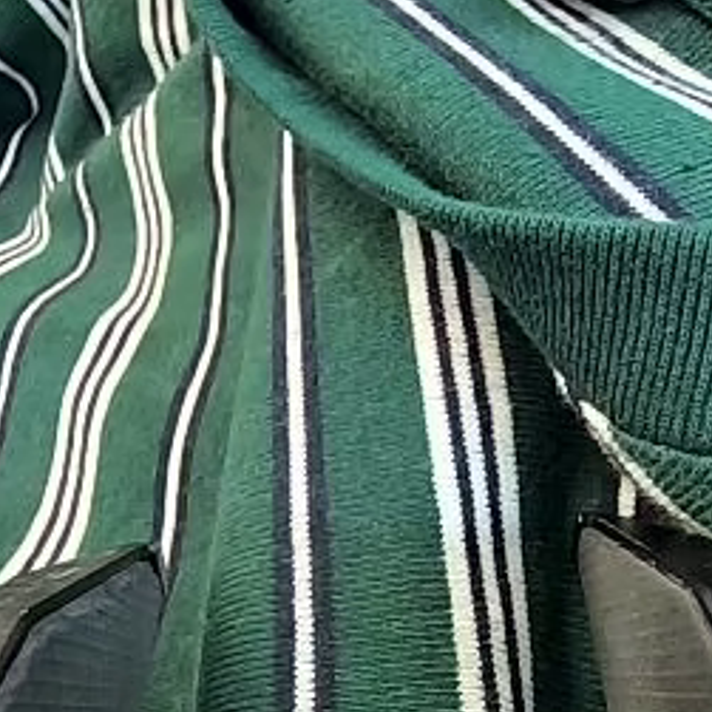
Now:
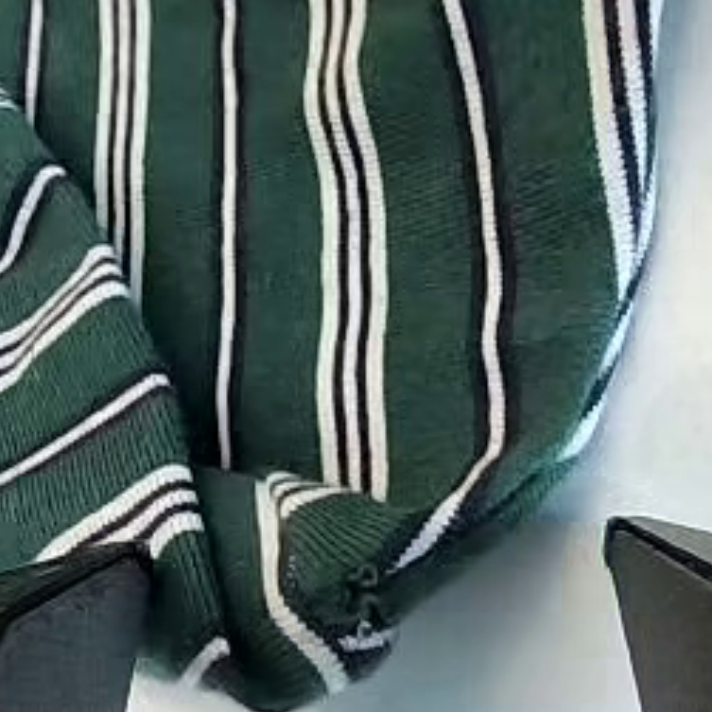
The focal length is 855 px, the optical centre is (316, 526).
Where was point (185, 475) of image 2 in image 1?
moved
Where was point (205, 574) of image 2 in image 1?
moved
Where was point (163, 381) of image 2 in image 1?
moved
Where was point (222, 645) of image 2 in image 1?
moved
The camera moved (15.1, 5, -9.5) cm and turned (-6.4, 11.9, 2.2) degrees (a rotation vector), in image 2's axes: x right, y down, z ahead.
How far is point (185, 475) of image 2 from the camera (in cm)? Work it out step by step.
In image 1: it moved, so can't triangulate
Depth: about 11.5 cm
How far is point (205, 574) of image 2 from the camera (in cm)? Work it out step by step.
In image 1: it moved, so can't triangulate
Depth: about 10.7 cm
